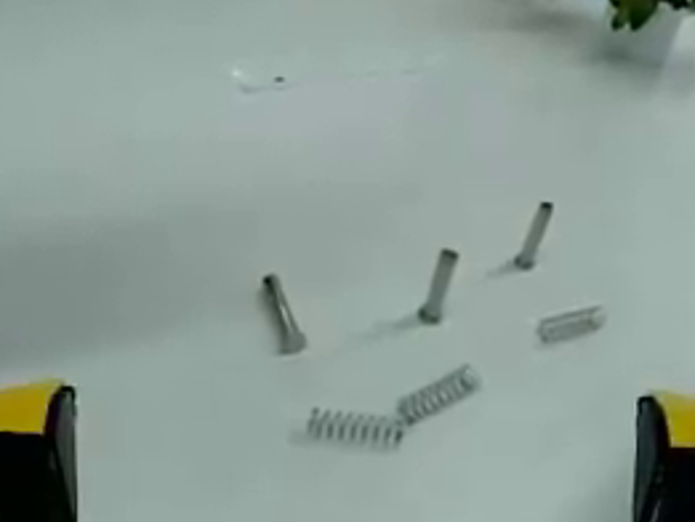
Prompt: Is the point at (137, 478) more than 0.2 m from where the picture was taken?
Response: Yes

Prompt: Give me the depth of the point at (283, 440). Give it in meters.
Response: 0.304

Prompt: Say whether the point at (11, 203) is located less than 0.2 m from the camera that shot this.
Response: No

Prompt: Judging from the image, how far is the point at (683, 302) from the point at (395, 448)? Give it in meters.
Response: 0.283

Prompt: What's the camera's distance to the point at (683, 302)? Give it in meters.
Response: 0.418

